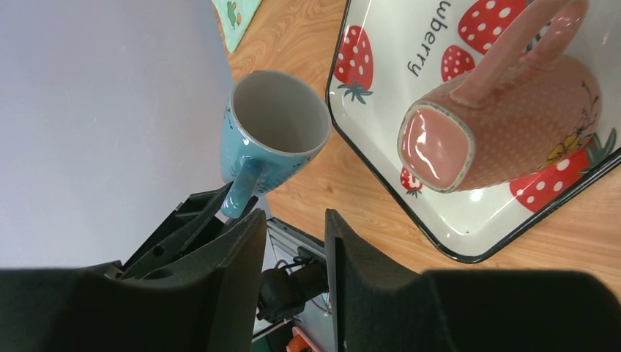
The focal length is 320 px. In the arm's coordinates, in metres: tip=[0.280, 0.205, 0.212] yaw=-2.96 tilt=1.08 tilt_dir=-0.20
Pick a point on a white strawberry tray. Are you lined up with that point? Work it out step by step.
White strawberry tray: at (402, 37)
Going straight down, the gripper lands at: (425, 169)
Offset right in the picture ≈ -0.128 m
Offset up in the picture ≈ 0.054 m
Picture right, in the arm's axes = (cos(yaw), sin(yaw)) = (cos(-2.96), sin(-2.96)) = (-0.984, -0.181)
Picture up, in the arm's axes = (-sin(yaw), cos(yaw)) = (0.181, -0.984)
Move = offset right × picture right + offset up × picture up = -0.128 × (-0.984, -0.181) + 0.054 × (0.181, -0.984) = (0.136, -0.030) m
Target = tip + move = (0.280, 0.205) + (0.136, -0.030) = (0.416, 0.175) m
Length of the move = √(0.136² + (-0.030)²) = 0.139 m
Lined up (within 0.02 m)? 0.139 ≥ 0.02, so no
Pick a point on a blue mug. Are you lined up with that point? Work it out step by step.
Blue mug: at (277, 115)
Going straight down, the gripper lands at: (425, 169)
Offset right in the picture ≈ -0.140 m
Offset up in the picture ≈ -0.005 m, after correcting for the viewing angle (in raw pixels, the point is above the landing spot)
Picture right, in the arm's axes = (cos(yaw), sin(yaw)) = (cos(-2.96), sin(-2.96)) = (-0.984, -0.181)
Picture up, in the arm's axes = (-sin(yaw), cos(yaw)) = (0.181, -0.984)
Move = offset right × picture right + offset up × picture up = -0.140 × (-0.984, -0.181) + (-0.005) × (0.181, -0.984) = (0.137, 0.030) m
Target = tip + move = (0.280, 0.205) + (0.137, 0.030) = (0.417, 0.235) m
Length of the move = √(0.137² + 0.030²) = 0.140 m
Lined up (within 0.02 m)? 0.140 ≥ 0.02, so no
